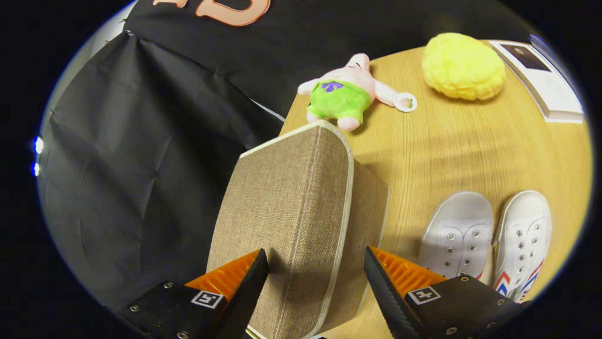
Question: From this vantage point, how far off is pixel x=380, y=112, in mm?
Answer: 395 millimetres.

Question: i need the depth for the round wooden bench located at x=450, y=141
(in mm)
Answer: 261 millimetres.

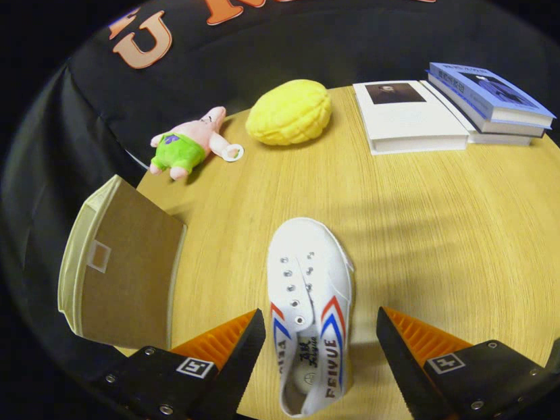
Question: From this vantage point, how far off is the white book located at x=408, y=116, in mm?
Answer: 307 millimetres.

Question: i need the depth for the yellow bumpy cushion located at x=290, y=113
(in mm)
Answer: 350 millimetres.

